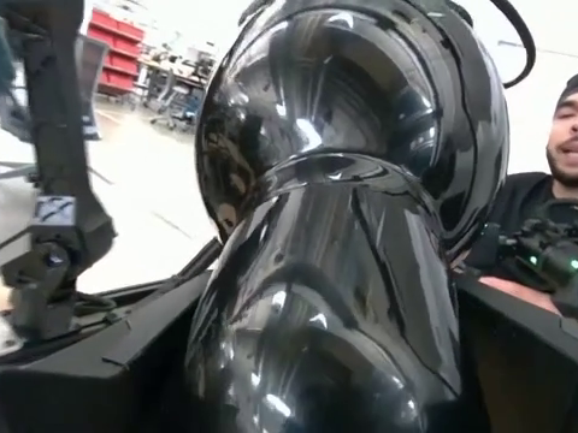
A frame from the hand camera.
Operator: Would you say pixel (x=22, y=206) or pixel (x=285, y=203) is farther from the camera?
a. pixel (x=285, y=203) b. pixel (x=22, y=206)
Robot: b
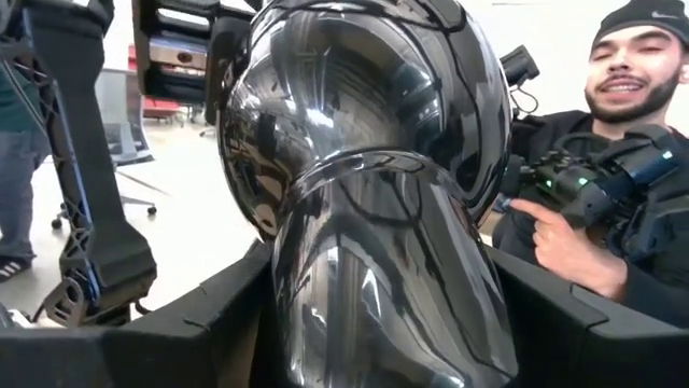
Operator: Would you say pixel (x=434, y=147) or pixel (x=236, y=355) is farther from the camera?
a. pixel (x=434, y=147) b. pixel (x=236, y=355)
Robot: a
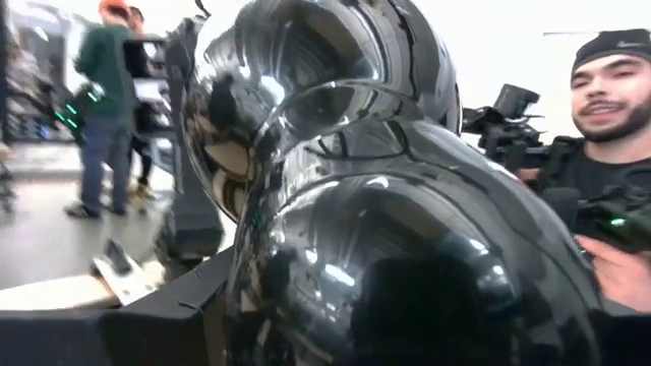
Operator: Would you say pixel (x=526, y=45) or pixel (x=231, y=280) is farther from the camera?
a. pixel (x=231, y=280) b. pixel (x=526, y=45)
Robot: b
